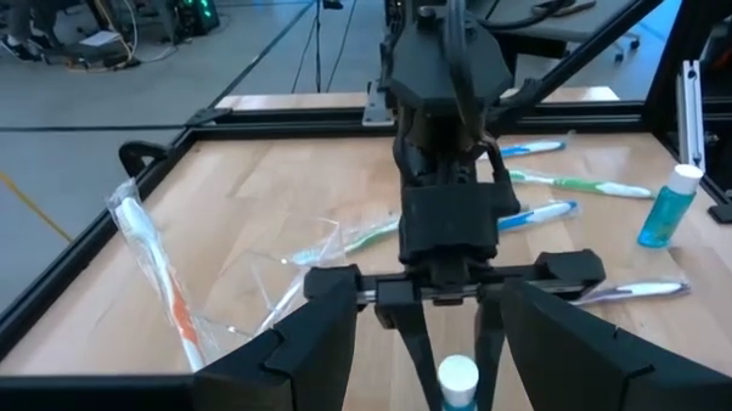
- if the hand moves 1.3 in straight ahead, does it still fall short of the white cap seen at <457, 377>
True or false?
- True
- The white cap seen at <457, 377>, left or right of the fingertips, and how much? (Unit: inches)
- Right: 1.1 in
